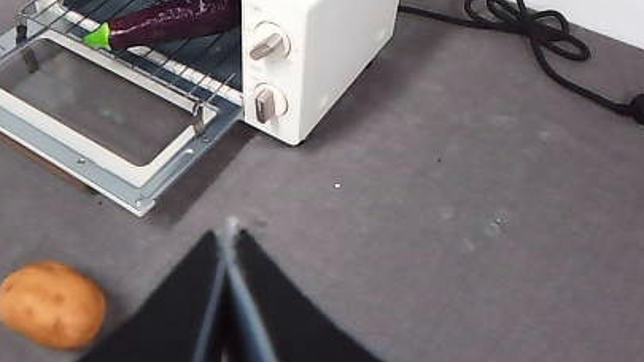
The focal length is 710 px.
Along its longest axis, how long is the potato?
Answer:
8.6 centimeters or so.
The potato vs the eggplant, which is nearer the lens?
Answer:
The potato, by the look of it.
